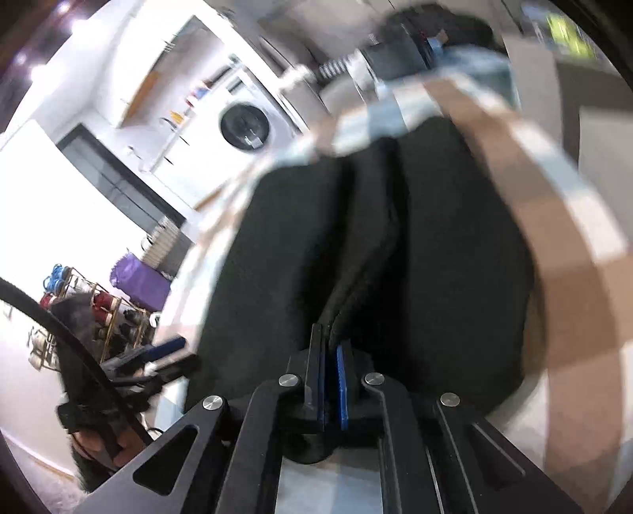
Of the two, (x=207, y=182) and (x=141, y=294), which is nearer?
(x=141, y=294)

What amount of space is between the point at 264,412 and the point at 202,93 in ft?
9.098

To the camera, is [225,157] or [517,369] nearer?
[517,369]

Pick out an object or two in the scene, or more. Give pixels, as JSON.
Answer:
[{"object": "black garment", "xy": [455, 253]}, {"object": "counter", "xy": [574, 277]}]

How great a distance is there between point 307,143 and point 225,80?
1949mm

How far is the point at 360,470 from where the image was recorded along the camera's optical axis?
0.426ft

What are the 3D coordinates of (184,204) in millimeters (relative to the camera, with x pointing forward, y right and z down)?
(2979, -2079, -1014)

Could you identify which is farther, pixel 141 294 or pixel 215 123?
pixel 215 123

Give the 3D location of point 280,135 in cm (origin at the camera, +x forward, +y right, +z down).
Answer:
(199.5, -44.1, -131.3)

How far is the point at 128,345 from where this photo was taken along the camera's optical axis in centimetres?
125.0

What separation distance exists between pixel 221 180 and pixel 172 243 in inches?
59.65

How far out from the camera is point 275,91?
1634 mm

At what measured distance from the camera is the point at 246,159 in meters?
2.298

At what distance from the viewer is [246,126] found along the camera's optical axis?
6.178 feet

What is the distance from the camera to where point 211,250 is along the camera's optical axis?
19.38 inches

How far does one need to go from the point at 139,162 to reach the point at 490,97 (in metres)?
3.692

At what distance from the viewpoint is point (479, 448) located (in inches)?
1.92

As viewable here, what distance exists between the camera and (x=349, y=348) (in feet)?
0.337
